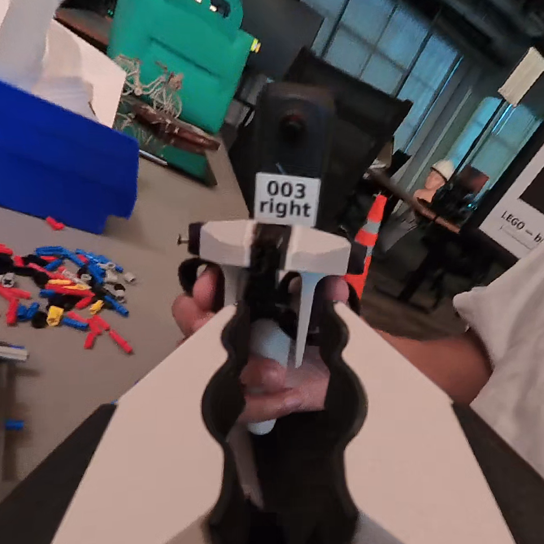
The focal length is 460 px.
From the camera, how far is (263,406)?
9.52 inches

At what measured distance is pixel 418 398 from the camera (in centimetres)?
9.2

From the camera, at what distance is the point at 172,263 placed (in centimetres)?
49.8

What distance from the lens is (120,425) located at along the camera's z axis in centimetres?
8.6

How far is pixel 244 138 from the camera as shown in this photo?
1518 millimetres

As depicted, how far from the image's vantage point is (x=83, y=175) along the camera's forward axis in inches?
17.08

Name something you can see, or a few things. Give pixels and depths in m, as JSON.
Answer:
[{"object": "grey table", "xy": [112, 381], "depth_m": 0.290}]

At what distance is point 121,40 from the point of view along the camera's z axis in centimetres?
128.3

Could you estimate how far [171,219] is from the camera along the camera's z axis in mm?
615
